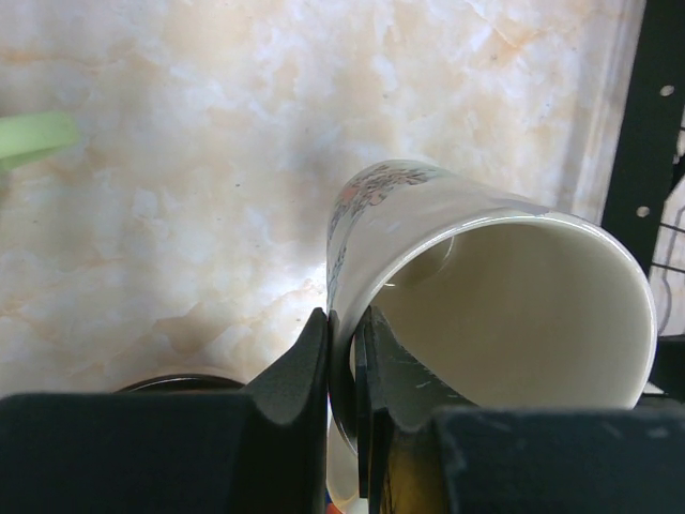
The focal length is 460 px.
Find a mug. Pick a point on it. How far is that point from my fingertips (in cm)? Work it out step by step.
Where the fingertips would meet: at (350, 317), depth: about 14.9 cm
Mug: at (507, 289), depth: about 19.0 cm
Forward = object depth - fingertip depth = 19.0 - 14.9 = 4.1 cm
Right of the fingertips: about 6.5 cm
Down from the fingertips: about -0.6 cm
Distance = sqrt(forward^2 + right^2 + down^2) = sqrt(4.1^2 + 6.5^2 + (-0.6)^2) = 7.7 cm
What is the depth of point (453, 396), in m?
0.079
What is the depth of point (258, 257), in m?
0.294
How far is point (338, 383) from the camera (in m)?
0.121
